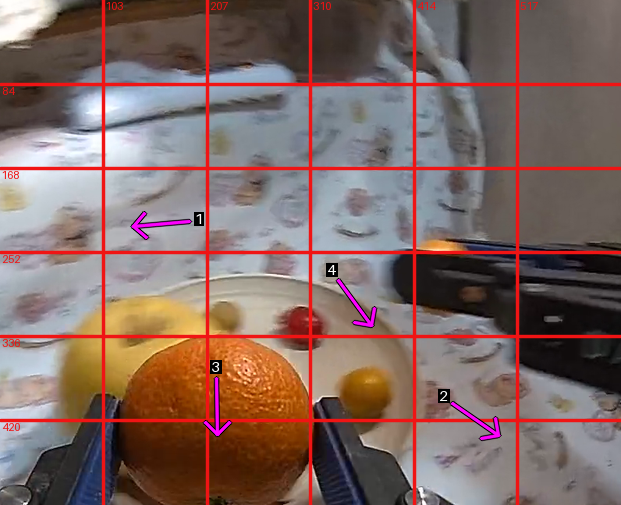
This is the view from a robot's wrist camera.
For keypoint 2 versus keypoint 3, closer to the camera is keypoint 3.
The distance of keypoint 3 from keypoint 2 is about 22 cm.
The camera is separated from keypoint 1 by 28 cm.
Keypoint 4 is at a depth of 30 cm.
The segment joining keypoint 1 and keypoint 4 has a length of 16 cm.
